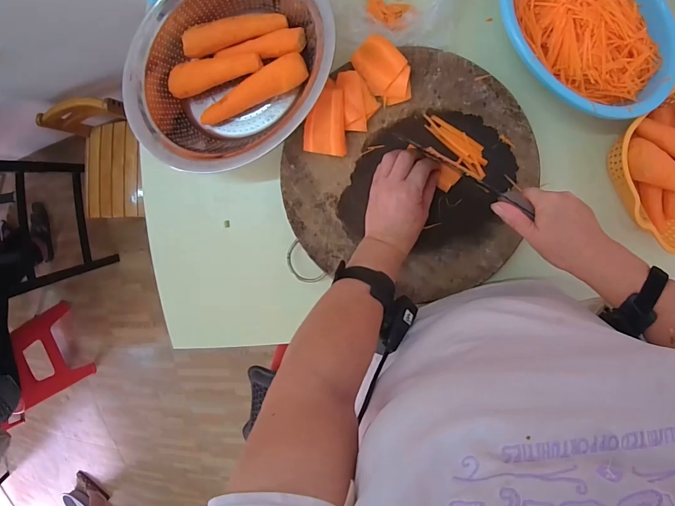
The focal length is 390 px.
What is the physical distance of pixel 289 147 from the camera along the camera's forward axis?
0.493 m

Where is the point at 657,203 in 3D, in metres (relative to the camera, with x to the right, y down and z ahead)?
(0.484, -0.072, 0.443)

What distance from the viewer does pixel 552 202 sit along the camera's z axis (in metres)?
0.358

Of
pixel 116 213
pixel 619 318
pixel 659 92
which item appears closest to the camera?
pixel 619 318

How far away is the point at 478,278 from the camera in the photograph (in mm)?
493

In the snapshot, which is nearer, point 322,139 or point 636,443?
point 636,443

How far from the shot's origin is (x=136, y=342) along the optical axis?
1.402 metres

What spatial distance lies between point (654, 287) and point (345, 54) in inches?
18.19

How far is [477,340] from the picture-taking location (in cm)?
30.9

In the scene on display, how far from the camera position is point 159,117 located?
484 millimetres

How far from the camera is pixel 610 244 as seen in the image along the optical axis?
31.3 centimetres

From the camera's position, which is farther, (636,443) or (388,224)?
(388,224)

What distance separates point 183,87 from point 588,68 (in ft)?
1.817

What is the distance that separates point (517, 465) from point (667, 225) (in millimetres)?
545

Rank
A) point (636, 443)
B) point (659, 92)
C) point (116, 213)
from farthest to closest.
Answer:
1. point (116, 213)
2. point (659, 92)
3. point (636, 443)

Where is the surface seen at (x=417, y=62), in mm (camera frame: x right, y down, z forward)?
(97, -251, 459)

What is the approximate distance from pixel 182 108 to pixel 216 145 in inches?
3.66

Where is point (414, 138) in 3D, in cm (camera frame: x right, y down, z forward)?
(9.5, -14.5, 46.8)

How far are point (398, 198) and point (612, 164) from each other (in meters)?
0.330

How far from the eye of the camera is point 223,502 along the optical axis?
0.648 ft

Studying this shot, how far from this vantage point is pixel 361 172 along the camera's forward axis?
1.614ft

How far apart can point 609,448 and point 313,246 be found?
1.368 ft

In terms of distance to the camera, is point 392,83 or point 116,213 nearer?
point 392,83
